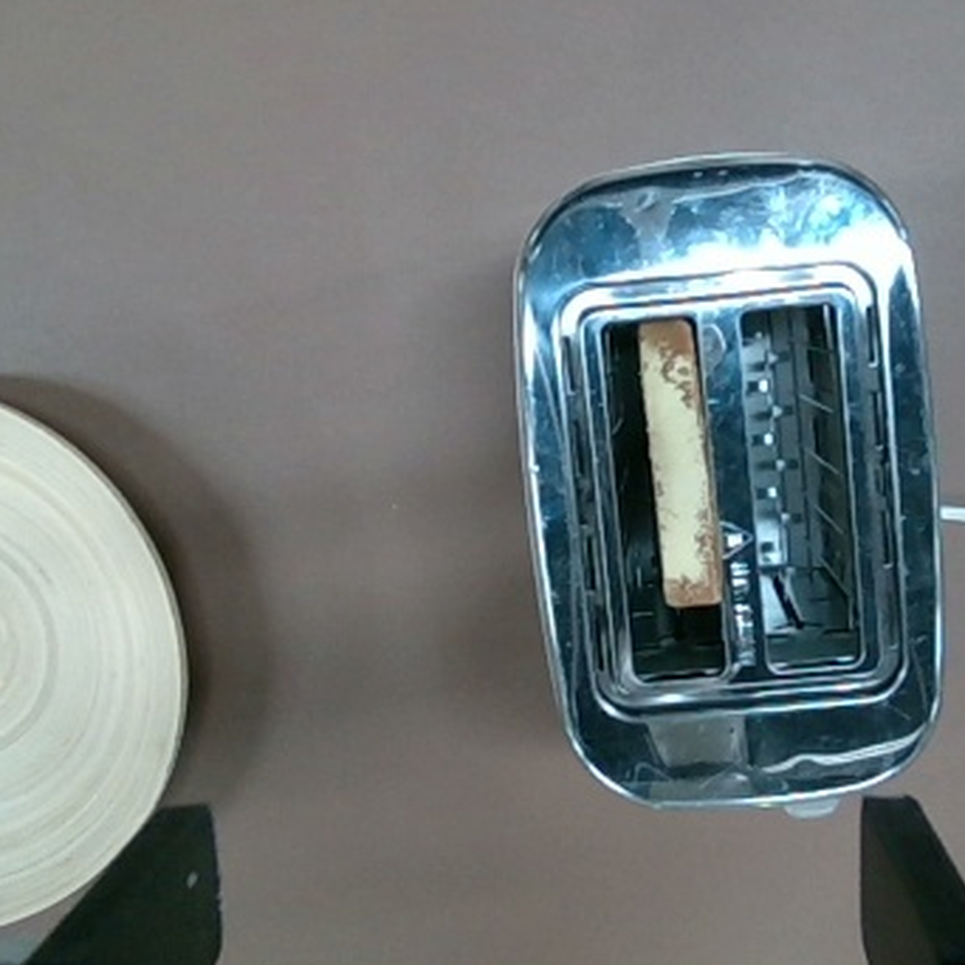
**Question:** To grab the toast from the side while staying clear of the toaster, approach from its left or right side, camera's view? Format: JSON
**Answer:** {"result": "left"}

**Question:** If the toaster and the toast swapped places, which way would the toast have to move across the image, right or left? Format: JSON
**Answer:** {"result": "right"}

